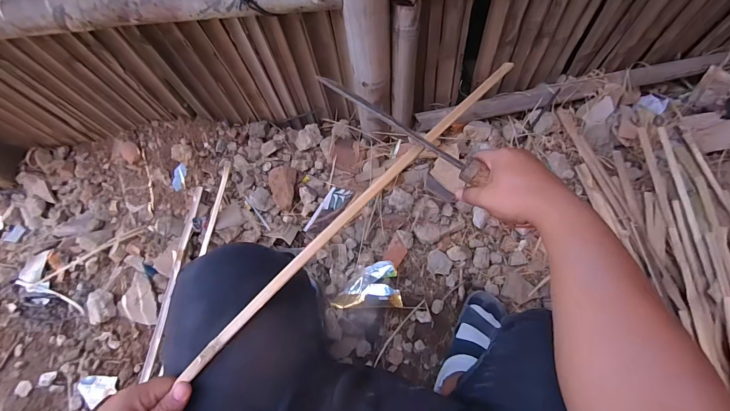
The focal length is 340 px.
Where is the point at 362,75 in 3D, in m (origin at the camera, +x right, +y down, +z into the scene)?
(-0.005, -0.247, 0.648)

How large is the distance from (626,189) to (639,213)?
60 millimetres

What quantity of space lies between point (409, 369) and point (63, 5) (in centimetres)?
85.1

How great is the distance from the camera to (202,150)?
0.802 m

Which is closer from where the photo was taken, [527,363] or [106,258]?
[527,363]

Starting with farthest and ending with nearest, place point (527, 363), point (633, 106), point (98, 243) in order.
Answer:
point (633, 106) > point (98, 243) > point (527, 363)

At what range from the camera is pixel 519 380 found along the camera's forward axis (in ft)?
1.190

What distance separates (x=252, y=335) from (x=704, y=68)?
112.7 cm

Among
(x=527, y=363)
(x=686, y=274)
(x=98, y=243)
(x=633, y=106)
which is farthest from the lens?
(x=633, y=106)

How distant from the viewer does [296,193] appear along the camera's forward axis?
2.581 ft

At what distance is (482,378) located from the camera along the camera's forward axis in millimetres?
386

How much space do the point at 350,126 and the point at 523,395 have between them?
64.5cm

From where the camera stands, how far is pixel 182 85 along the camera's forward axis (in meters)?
0.734

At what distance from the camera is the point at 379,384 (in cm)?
35.4

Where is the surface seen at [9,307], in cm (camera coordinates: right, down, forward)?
(-80.2, 22.9, 77.0)

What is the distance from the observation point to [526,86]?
2.652 ft

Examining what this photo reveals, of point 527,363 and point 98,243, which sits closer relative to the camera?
point 527,363

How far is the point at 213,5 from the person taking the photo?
506 mm

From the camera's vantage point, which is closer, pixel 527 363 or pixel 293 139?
pixel 527 363

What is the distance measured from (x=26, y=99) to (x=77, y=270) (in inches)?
14.93

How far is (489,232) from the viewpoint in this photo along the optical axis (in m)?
0.780

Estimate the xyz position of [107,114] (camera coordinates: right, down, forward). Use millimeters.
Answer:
(-578, -204, 765)

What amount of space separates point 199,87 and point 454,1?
1.796 feet
